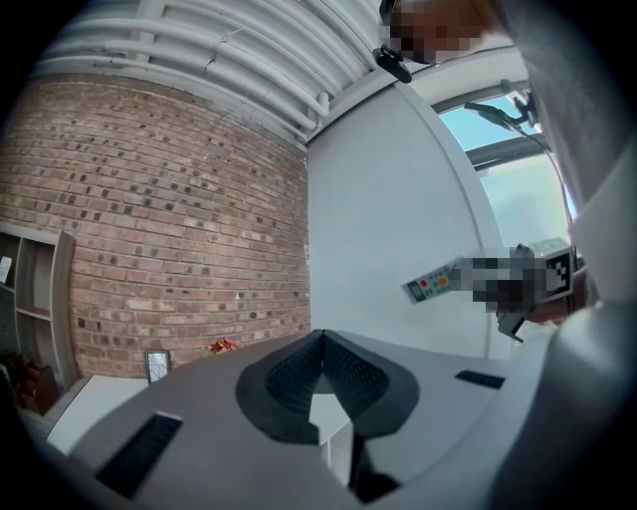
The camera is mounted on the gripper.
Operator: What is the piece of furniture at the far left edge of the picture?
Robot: It is a shelving unit with open compartments.
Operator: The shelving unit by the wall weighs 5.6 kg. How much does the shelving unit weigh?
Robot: 5.6 kg
Operator: Distance from camera to the remote control at (x=430, y=285): does it exceed 490 millimetres?
Robot: no
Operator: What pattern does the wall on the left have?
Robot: Brickwork with scattered dark bricks
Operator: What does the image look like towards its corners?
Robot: Dark and vignetted
